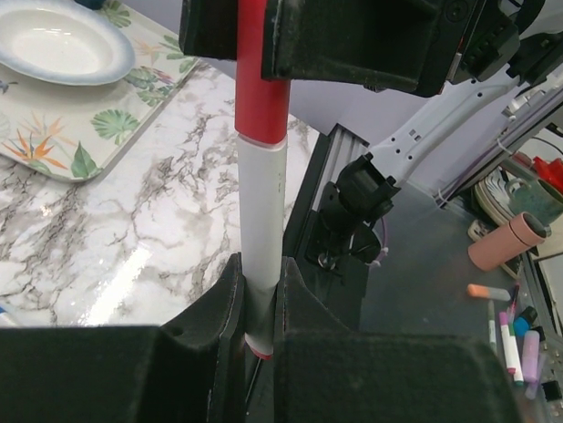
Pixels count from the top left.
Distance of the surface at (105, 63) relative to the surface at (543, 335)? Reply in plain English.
The real-world distance between the surface at (543, 335) and the surface at (105, 63) is approximately 36 inches.

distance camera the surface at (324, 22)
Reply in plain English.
In this image, the depth of the surface at (324, 22) is roughly 3 inches.

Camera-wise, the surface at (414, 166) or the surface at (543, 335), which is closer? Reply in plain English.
For the surface at (414, 166) versus the surface at (543, 335), closer to the camera is the surface at (414, 166).

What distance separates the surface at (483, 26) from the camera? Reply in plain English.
The surface at (483, 26) sits 8 inches from the camera.

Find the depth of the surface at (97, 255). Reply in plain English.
From where the picture was taken, the surface at (97, 255) is about 16 inches away.

